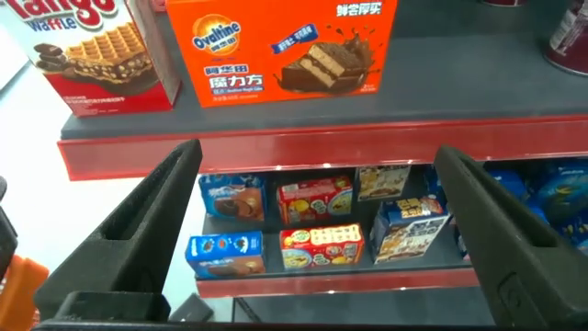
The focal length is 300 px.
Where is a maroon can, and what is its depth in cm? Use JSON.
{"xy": [566, 54], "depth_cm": 31.1}
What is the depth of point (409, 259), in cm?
62.8
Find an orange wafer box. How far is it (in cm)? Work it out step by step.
Pixel: (270, 50)
Opposite edges: (182, 53), (385, 53)
Apparent span = 385 - 182 = 203 px
Physical span ≈ 17.1 cm
Distance from the camera = focal length * physical span / apparent span = 300 * 17.1 / 203 = 25.3 cm
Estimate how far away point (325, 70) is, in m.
0.271
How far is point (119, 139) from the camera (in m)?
0.284
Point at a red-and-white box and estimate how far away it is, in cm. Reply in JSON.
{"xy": [90, 40], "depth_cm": 23.6}
